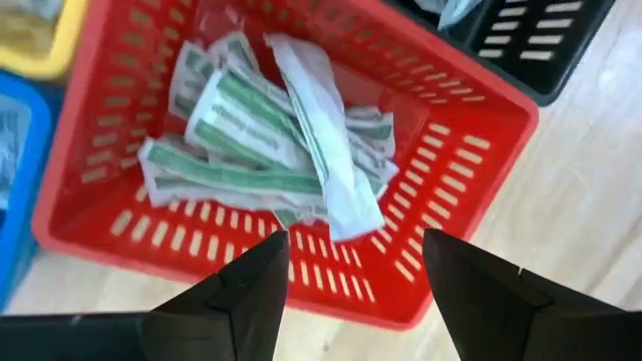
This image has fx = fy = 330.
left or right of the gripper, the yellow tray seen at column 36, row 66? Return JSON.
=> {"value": "left"}
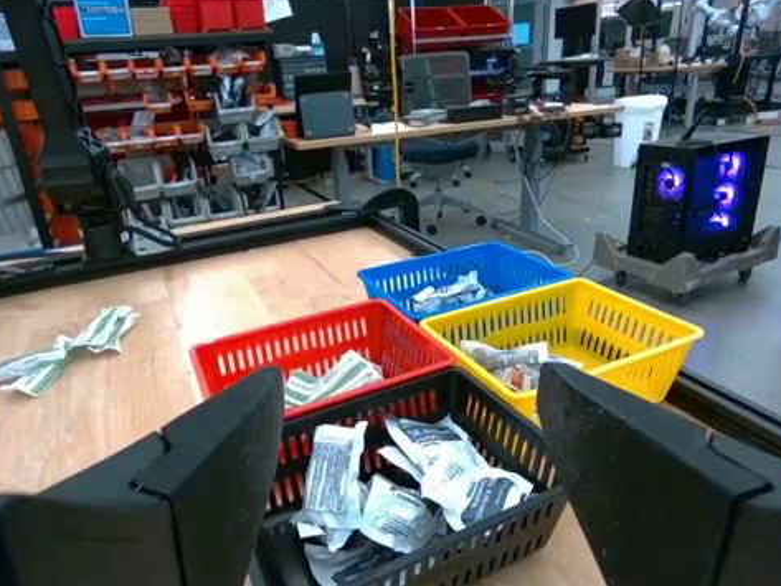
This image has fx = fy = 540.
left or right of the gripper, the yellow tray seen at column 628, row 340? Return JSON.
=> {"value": "right"}
